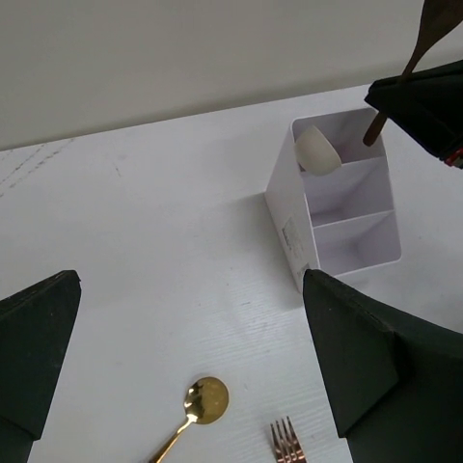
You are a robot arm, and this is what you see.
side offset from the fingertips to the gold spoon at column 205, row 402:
8 millimetres right
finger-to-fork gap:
304 millimetres
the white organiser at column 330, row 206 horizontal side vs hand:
Right
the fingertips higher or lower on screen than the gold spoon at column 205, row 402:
Higher
